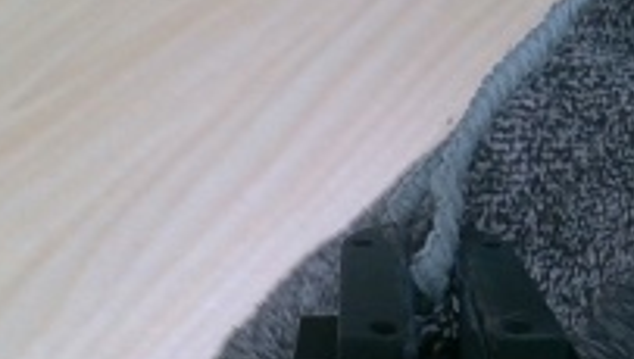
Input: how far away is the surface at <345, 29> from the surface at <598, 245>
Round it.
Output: About 17cm
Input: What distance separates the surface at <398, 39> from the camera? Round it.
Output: About 25cm
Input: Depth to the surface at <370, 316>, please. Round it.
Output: About 8cm
